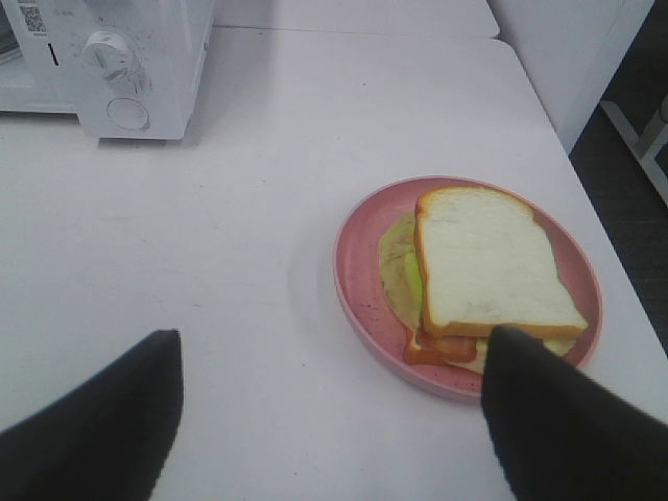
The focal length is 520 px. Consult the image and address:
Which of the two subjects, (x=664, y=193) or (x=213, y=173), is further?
(x=664, y=193)

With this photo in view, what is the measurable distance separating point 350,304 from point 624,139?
5.999ft

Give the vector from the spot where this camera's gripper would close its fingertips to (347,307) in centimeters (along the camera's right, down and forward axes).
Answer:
(1.0, 2.5, 26.6)

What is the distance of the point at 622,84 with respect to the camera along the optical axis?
2119 millimetres

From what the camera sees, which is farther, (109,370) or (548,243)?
(548,243)

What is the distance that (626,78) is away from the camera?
2151mm

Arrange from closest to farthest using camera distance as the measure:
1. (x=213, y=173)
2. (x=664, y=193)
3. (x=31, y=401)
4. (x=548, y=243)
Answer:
1. (x=31, y=401)
2. (x=548, y=243)
3. (x=213, y=173)
4. (x=664, y=193)

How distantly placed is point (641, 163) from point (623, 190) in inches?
5.85

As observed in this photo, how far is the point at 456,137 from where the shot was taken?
0.57 metres

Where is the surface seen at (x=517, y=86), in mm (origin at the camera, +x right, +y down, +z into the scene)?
(223, -177, 640)

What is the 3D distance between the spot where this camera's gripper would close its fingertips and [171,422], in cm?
3.7

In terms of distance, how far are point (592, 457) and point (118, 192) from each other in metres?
0.47

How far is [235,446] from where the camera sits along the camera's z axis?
34.4 cm

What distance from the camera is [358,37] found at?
685 millimetres

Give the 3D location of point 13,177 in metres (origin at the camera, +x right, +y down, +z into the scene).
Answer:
(-0.292, -0.049, 0.481)

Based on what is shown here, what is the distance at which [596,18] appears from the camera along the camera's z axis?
1.720ft

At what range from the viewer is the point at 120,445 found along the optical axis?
0.09m

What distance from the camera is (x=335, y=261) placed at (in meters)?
0.41

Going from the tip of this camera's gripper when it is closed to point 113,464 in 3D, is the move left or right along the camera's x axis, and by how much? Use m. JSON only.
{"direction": "left", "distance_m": 0.035}

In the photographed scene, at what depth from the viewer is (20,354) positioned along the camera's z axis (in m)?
0.37

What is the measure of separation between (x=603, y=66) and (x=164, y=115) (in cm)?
43.7

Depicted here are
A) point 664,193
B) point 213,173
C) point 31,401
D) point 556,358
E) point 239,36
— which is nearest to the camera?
point 556,358

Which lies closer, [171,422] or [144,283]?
[171,422]

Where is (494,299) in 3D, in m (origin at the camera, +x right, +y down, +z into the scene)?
(0.113, 0.048, 0.368)

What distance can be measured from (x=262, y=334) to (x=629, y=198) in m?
1.66

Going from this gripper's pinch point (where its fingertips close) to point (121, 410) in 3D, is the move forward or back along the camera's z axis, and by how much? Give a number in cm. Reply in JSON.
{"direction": "back", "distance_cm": 3.3}

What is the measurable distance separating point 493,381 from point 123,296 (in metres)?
0.35
